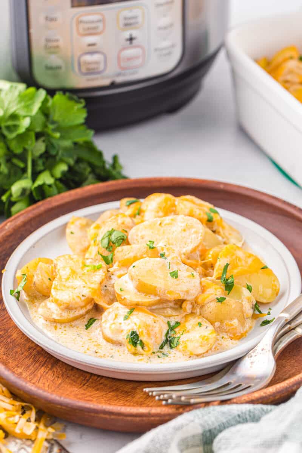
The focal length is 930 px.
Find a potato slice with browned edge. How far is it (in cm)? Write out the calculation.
Location: (170, 233)
Opposite edges: (130, 231), (203, 236)
Apparent span = sqrt((203 - 130)^2 + (236 - 231)^2) = 73 px
True span ≈ 5.1 cm
Distance = focal length * true span / apparent span = 930 * 5.1 / 73 = 65.0 cm
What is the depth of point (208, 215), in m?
0.677
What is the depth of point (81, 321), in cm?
61.7
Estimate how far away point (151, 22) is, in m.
0.824
